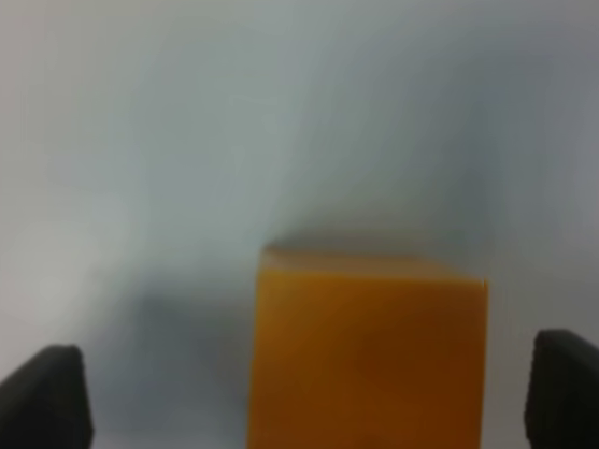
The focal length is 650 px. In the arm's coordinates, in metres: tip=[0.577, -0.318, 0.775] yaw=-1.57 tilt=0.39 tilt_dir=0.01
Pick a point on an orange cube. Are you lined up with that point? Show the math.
Orange cube: pixel (369, 360)
Going straight down, the gripper lands at: (300, 375)
Error right in the picture: about 0.011 m
Error up in the picture: about 0.006 m
Picture right, in the arm's axes = (cos(yaw), sin(yaw)) = (cos(-1.57), sin(-1.57)) = (0.001, -1.000)
Picture up, in the arm's axes = (-sin(yaw), cos(yaw)) = (1.000, 0.001)
Move = error right * picture right + error up * picture up = 0.011 * (0.001, -1.000) + 0.006 * (1.000, 0.001) = (0.006, -0.011) m
Goal = tip + move = (0.577, -0.318) + (0.006, -0.011) = (0.583, -0.329) m
Distance to move = sqrt(0.006^2 + (-0.011)^2) = 0.013 m
Lined up (within 0.02 m)? 0.013 < 0.02, so yes
